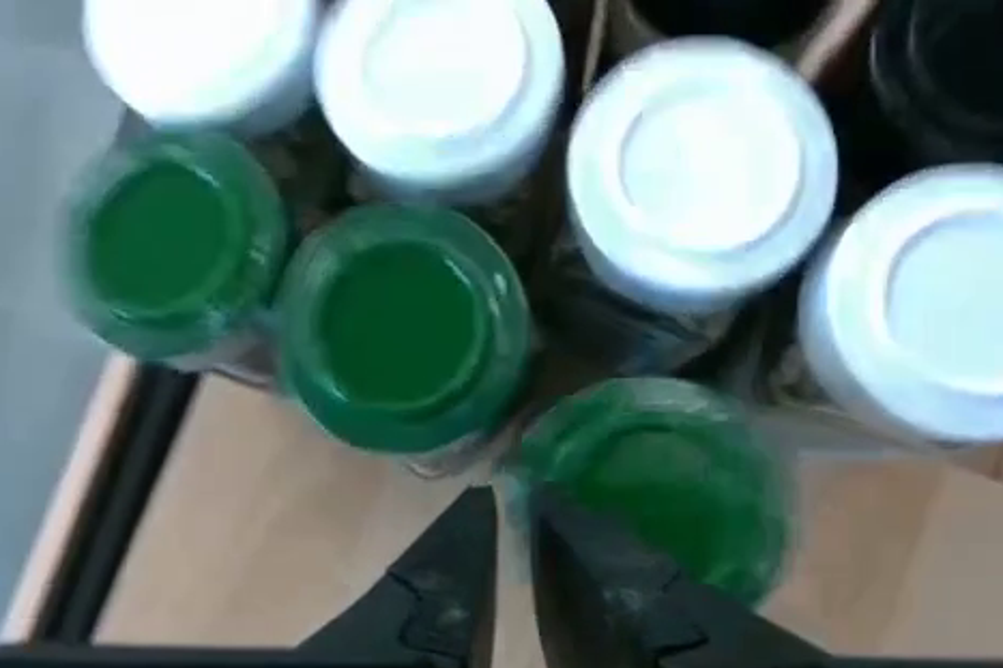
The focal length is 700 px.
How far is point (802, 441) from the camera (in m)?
0.157
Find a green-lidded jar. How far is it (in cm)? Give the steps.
Location: (662, 477)
Endpoints: (545, 410), (788, 525)
Apparent span = sqrt((788 - 545)^2 + (525 - 410)^2) = 269 px
True span: about 4.3 cm
Distance from the camera = focal length * true span / apparent span = 700 * 4.3 / 269 = 11.2 cm
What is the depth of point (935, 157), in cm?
11.8
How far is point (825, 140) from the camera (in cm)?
11.5
